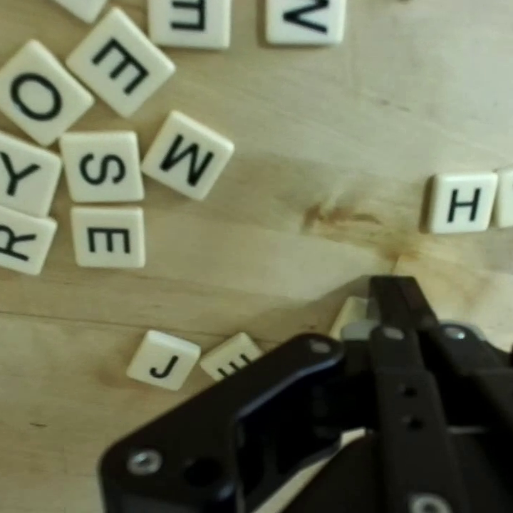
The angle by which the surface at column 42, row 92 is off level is 1°.
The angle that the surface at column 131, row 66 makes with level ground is 1°.
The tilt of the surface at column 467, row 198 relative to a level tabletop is 2°.
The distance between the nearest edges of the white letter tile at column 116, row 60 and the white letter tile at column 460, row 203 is 78 millimeters.
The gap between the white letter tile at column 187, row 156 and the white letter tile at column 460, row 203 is 59 millimeters.
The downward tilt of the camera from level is 60°.
